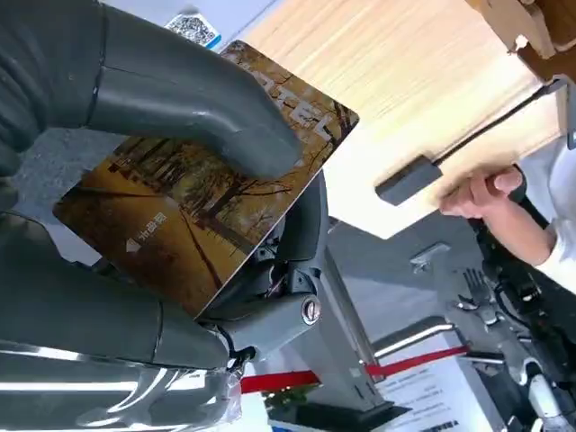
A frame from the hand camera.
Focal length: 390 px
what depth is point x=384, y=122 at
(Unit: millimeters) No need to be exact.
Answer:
386 mm
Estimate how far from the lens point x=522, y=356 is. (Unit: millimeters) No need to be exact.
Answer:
1696 mm
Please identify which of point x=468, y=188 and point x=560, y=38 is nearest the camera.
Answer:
Point x=560, y=38
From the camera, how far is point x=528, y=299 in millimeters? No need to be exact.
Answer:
1832 mm
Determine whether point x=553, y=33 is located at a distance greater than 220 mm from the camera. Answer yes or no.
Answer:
No
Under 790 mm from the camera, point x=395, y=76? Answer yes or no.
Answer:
Yes
